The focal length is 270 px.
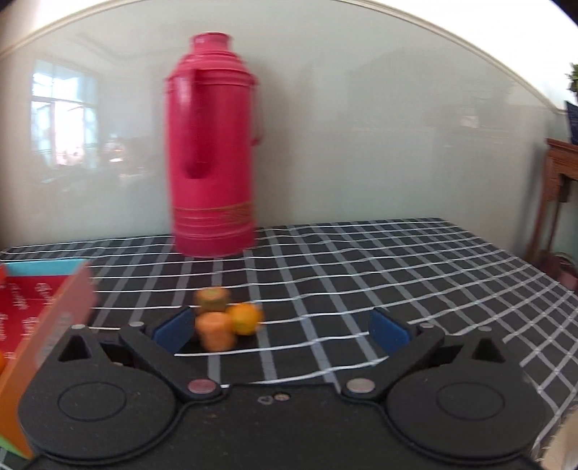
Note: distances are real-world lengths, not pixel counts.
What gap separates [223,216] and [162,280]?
12.8 cm

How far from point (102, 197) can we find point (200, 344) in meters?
0.419

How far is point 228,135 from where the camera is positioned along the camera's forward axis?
0.347 meters

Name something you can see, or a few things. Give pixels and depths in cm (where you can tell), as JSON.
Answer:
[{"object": "tall pink thermos", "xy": [213, 152], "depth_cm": 34.4}, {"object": "wooden stand", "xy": [560, 181]}]

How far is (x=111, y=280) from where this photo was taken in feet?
1.043

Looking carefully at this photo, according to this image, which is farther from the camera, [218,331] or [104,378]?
[218,331]

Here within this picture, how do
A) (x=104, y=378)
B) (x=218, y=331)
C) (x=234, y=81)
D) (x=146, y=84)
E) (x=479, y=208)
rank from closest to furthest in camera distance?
1. (x=104, y=378)
2. (x=218, y=331)
3. (x=234, y=81)
4. (x=146, y=84)
5. (x=479, y=208)

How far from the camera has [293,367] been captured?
0.204 metres

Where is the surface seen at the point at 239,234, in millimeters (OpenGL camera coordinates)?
(-65, 18, -409)

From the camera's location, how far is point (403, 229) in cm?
52.6

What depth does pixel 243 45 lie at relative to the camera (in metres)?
0.409

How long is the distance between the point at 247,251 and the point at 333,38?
1.541ft

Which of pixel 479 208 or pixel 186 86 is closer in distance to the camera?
pixel 186 86

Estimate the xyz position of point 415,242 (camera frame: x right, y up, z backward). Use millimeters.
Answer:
(248, 6, -456)

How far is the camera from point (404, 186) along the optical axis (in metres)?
0.578

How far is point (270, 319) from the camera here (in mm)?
264

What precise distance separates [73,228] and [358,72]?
2.298 ft

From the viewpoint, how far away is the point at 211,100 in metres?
0.313
